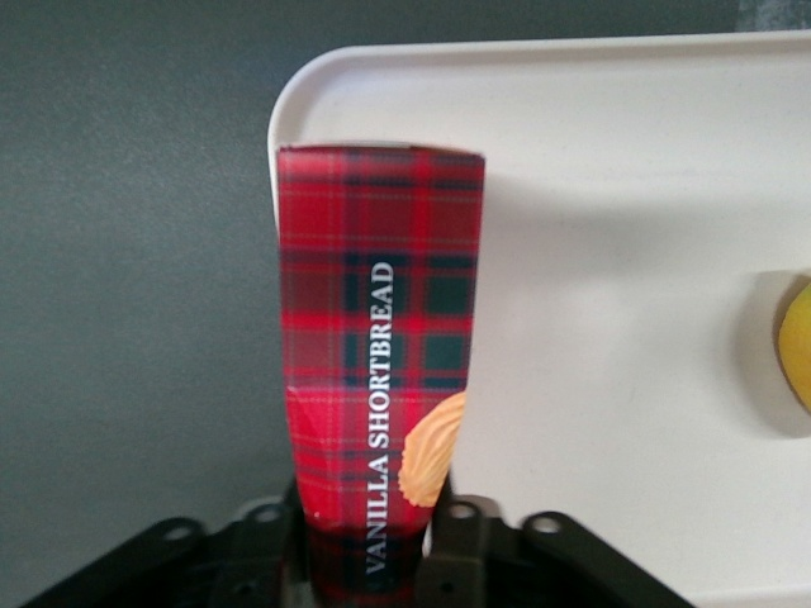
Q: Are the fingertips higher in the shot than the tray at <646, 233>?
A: no
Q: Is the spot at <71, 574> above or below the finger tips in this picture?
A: below
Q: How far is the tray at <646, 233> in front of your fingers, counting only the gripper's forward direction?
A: 5.7 centimeters
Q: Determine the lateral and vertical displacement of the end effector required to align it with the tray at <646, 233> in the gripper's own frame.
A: right: 11.4 centimeters and up: 7.7 centimeters
